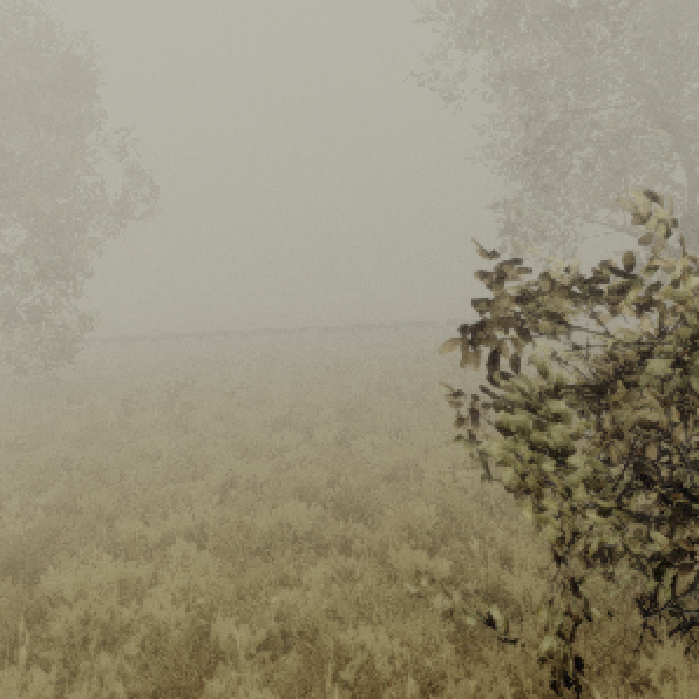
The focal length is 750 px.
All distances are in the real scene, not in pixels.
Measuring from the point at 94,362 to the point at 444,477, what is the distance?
19.9 metres

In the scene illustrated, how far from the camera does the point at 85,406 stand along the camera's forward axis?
60.6 feet

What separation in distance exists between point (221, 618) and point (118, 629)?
1.30 metres

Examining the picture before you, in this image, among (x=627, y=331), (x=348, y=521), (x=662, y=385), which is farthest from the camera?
(x=348, y=521)

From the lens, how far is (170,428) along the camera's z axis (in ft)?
50.4

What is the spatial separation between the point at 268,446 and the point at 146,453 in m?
2.56

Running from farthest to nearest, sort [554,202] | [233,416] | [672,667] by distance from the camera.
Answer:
[554,202] → [233,416] → [672,667]

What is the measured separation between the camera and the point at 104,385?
882 inches

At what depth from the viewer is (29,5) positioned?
20.3m

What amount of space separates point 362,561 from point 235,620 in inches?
69.6

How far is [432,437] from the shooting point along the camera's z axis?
13.7 metres

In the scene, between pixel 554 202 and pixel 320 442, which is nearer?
pixel 320 442

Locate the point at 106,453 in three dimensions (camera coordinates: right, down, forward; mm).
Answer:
(-4623, 1860, 14666)

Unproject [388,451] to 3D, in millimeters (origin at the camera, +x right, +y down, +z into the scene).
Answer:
(632, 1625, 13525)

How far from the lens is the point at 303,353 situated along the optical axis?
2912cm

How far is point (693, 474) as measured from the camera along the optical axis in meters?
6.15

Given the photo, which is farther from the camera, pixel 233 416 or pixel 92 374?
pixel 92 374

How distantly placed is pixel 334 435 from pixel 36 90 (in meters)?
13.8

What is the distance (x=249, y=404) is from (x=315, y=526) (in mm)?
9577

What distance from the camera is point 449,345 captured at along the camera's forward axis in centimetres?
579

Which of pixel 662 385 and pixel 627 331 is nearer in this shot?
pixel 662 385

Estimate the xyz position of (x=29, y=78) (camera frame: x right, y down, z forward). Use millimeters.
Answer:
(-9608, -8083, 20921)
